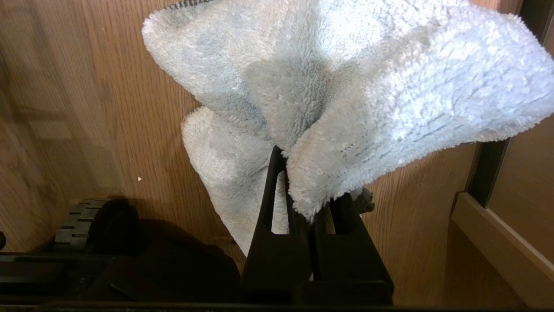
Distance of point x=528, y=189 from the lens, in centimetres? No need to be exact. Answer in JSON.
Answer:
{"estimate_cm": 29}
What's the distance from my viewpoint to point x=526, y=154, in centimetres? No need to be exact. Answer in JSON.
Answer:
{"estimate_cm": 29}
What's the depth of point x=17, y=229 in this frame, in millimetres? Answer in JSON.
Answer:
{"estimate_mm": 553}
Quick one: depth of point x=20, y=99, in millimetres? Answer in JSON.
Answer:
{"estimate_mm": 448}
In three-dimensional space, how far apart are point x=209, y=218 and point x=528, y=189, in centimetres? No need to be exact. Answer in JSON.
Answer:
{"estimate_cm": 46}
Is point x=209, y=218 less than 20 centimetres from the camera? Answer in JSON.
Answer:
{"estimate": false}
